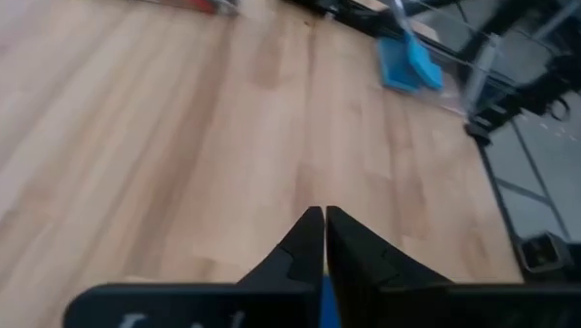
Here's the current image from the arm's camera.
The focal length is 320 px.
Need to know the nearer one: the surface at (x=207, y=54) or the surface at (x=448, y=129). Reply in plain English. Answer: The surface at (x=207, y=54), it seems.
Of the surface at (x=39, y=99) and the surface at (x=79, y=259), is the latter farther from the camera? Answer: No.
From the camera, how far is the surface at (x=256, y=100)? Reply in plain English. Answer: 409 mm or so.
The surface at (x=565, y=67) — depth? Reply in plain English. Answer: 671 mm.
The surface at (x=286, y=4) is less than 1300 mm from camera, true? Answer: Yes.
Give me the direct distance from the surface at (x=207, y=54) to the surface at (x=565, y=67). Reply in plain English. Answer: Estimated: 756 mm.
